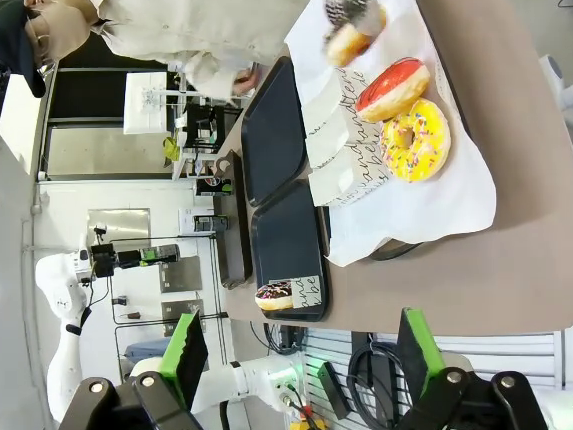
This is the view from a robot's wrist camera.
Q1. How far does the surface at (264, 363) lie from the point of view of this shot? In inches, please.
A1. 41.6 inches

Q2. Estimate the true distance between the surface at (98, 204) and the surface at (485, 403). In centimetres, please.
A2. 405.6 centimetres

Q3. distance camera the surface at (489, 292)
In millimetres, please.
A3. 317 millimetres

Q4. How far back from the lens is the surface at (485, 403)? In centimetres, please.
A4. 7.8 centimetres

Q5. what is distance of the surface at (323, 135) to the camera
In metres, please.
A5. 0.498 metres

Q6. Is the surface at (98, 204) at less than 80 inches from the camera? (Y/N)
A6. N

